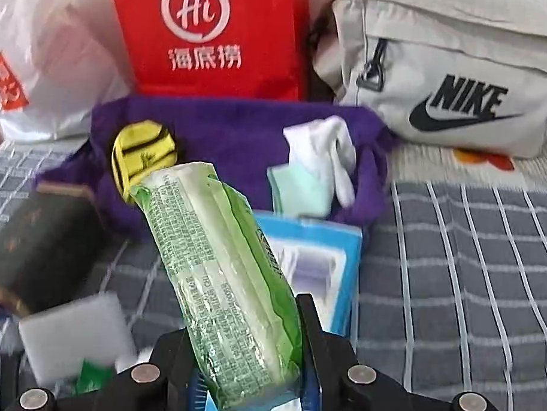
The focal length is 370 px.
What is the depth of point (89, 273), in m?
0.315
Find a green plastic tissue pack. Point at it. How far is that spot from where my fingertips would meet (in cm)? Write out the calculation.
Where the fingertips would meet: pixel (257, 311), depth ≈ 12.9 cm
Green plastic tissue pack: pixel (224, 287), depth ≈ 9.5 cm
Ahead = object depth - fingertip depth = 9.5 - 12.9 = -3.4 cm
Right of the fingertips ≈ -0.9 cm
Down from the fingertips ≈ -1.6 cm
Distance = sqrt(ahead^2 + right^2 + down^2) = sqrt((-3.4)^2 + (-0.9)^2 + (-1.6)^2) = 3.9 cm
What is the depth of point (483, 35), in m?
0.321
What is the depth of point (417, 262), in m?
0.289
